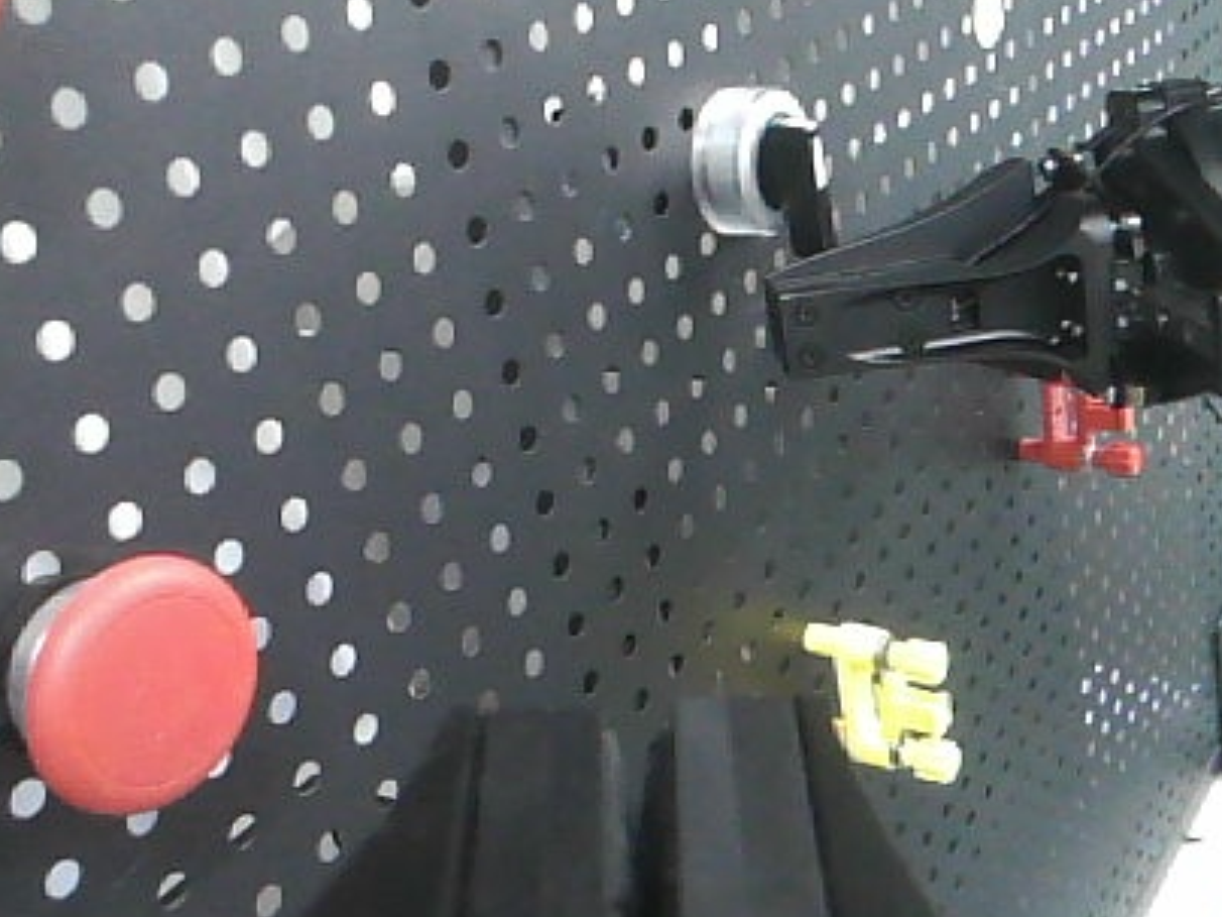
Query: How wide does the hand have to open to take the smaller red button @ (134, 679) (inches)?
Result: Roughly 1.6 inches.
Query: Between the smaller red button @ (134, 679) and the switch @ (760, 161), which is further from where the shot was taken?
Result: The switch.
